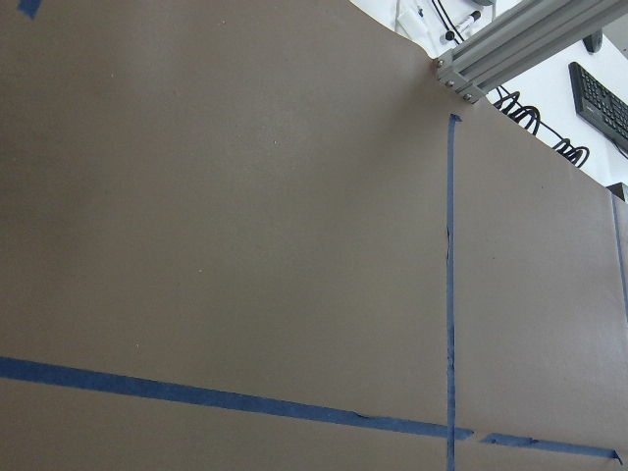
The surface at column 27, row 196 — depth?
Approximately 26 centimeters.
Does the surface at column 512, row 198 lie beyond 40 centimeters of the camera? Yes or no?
Yes.
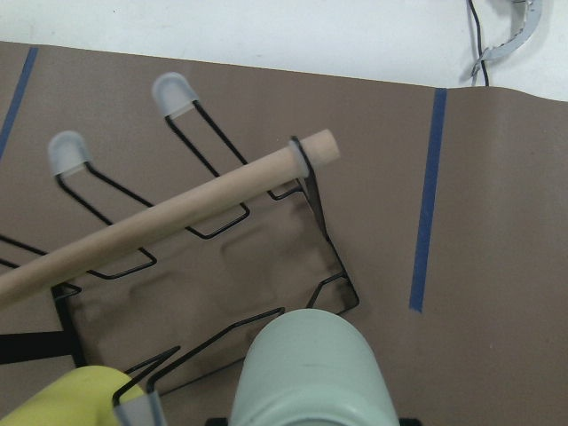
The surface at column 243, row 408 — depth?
Approximately 13 centimeters.
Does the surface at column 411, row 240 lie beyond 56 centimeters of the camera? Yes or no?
No.
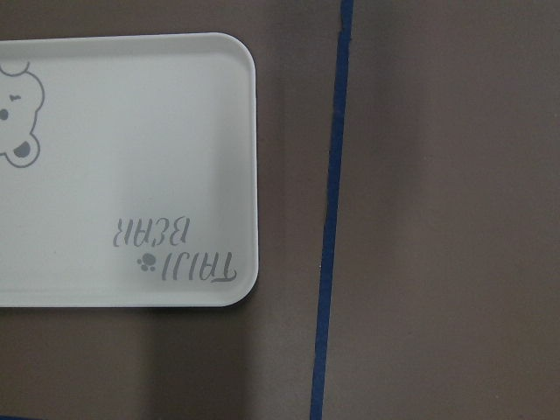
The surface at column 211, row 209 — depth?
Approximately 34 centimeters.
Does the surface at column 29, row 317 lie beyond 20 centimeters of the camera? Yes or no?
Yes.
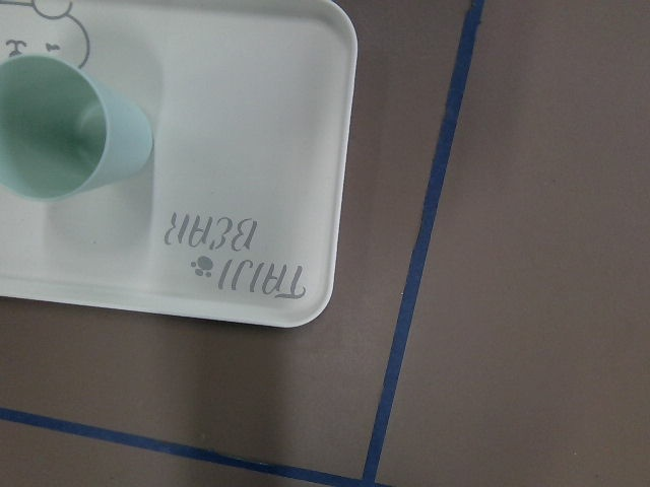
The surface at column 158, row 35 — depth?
Approximately 32 centimeters.
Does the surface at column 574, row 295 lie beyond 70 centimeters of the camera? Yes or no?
No.
